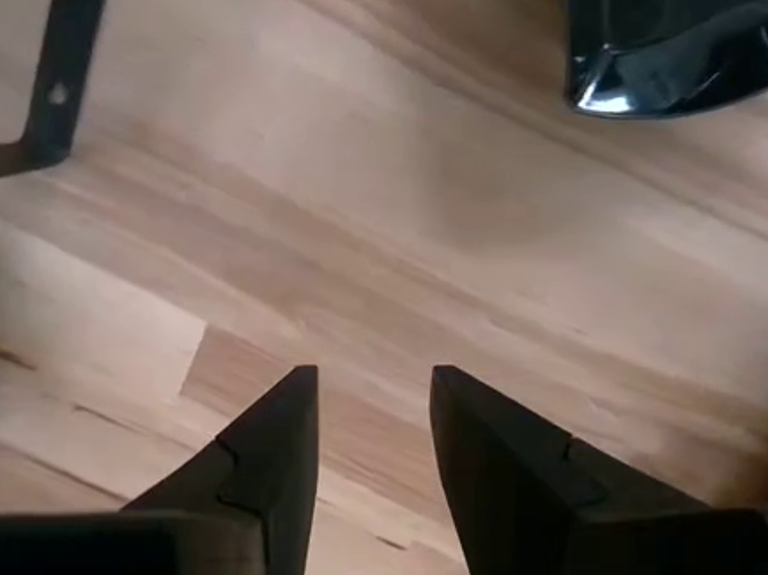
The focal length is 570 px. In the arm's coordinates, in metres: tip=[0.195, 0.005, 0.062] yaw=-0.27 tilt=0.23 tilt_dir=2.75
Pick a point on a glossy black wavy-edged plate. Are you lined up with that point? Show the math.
Glossy black wavy-edged plate: pixel (689, 38)
Going straight down, the gripper lands at: (416, 269)
Offset right in the image ≈ 0.065 m
Offset up in the image ≈ 0.067 m
Image right, in the arm's axes = (cos(yaw), sin(yaw)) = (cos(-0.27), sin(-0.27)) = (0.964, -0.267)
Image up, in the arm's axes = (-sin(yaw), cos(yaw)) = (0.267, 0.964)
Move = offset right × image right + offset up × image up = 0.065 × (0.964, -0.267) + 0.067 × (0.267, 0.964) = (0.081, 0.047) m
New position = tip + move = (0.195, 0.005) + (0.081, 0.047) = (0.276, 0.052) m
Distance to move = √(0.081² + 0.047²) = 0.094 m
Lined up (within 0.02 m)? 0.094 ≥ 0.02, so no
